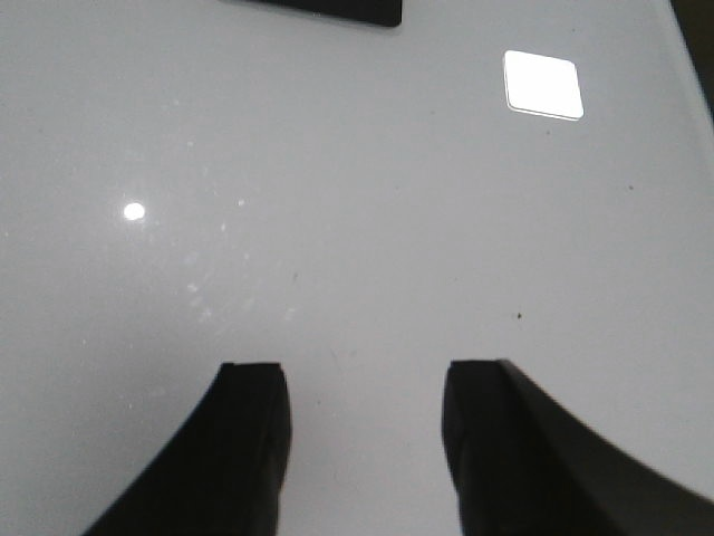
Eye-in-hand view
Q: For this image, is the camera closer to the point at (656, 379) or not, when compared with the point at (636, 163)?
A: yes
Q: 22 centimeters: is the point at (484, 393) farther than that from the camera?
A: no
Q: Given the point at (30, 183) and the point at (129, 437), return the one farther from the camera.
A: the point at (30, 183)
